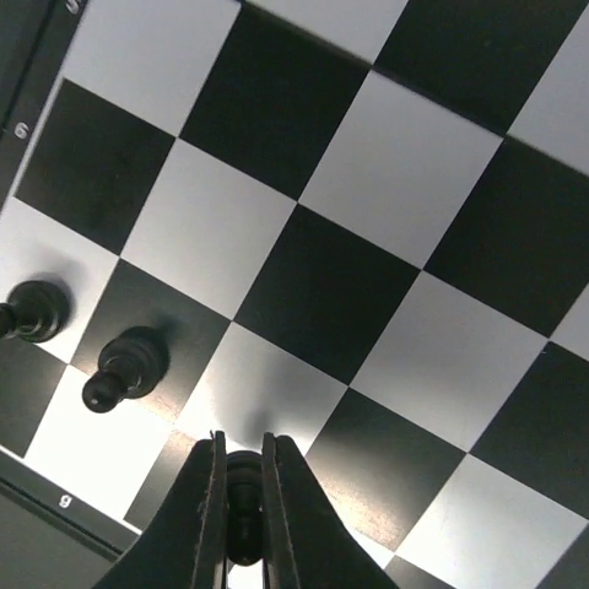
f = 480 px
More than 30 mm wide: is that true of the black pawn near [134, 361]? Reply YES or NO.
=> NO
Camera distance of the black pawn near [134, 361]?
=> It's 112 mm away.
